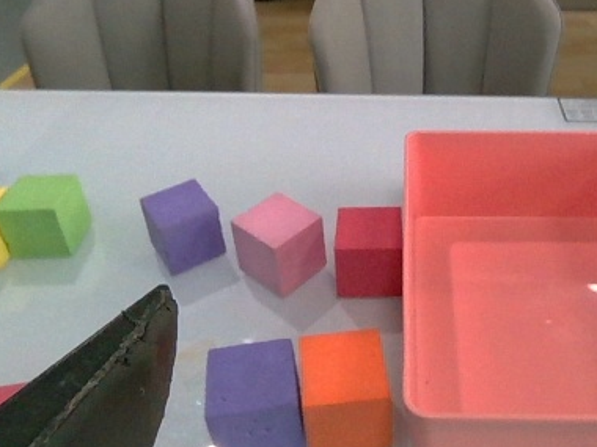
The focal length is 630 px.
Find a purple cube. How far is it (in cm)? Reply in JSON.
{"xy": [252, 385], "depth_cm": 43.0}
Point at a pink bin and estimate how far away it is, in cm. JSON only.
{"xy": [563, 256], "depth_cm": 62.8}
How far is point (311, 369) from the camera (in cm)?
43.8
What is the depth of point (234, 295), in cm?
59.4
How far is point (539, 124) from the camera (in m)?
0.884
